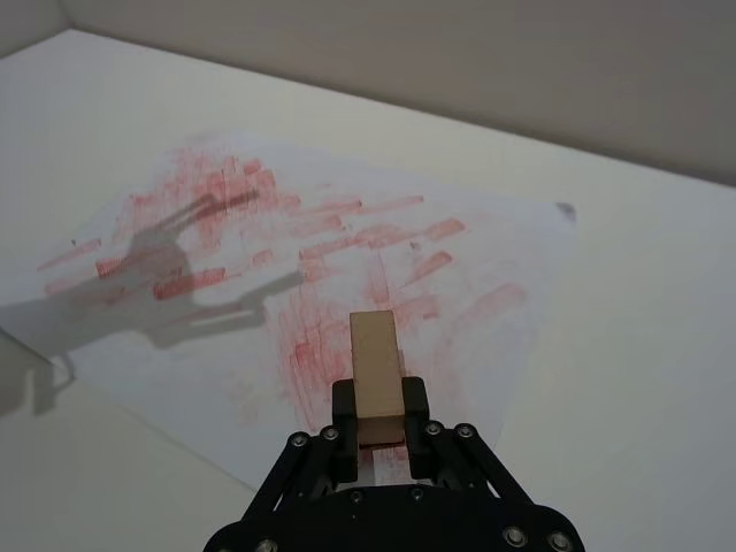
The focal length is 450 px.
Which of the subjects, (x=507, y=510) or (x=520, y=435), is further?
(x=520, y=435)

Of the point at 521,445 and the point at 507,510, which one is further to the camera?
the point at 521,445

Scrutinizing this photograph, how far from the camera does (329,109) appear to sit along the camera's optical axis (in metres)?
0.338

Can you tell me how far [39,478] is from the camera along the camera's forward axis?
7.80 inches

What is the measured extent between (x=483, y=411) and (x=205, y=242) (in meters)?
0.187

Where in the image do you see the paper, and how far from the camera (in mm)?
(231, 230), 278 mm

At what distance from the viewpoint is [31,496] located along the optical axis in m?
0.194

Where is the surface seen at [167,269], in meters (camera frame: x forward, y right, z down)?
(0.266, -0.118, -0.004)

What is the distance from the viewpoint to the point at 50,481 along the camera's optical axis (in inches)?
7.75

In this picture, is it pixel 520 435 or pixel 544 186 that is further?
pixel 544 186

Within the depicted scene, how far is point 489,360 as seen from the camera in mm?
204

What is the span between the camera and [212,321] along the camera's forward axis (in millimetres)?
239

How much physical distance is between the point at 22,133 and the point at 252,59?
205 millimetres

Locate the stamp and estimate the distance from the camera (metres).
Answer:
[376,366], 0.168 metres

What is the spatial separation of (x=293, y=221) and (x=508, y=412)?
0.530 ft

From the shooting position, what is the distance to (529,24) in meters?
0.266

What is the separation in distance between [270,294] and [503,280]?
0.122 meters

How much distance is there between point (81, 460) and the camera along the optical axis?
20.1cm

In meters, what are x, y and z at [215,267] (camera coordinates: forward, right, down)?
(0.263, -0.088, -0.005)
